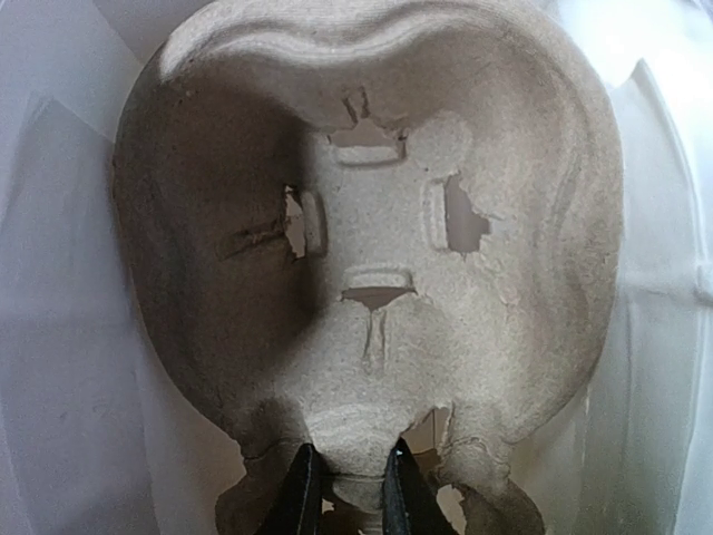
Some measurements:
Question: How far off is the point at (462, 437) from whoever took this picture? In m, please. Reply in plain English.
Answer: Maybe 0.08 meters.

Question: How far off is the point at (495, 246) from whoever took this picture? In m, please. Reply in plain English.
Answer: Maybe 0.09 meters.

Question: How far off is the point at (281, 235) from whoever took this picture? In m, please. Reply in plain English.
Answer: Maybe 0.11 meters.

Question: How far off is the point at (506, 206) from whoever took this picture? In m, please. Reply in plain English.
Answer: Maybe 0.09 meters.

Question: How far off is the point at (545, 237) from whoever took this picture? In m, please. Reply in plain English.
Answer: Maybe 0.07 meters.

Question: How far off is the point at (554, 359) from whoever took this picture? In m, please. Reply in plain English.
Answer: Maybe 0.07 meters.

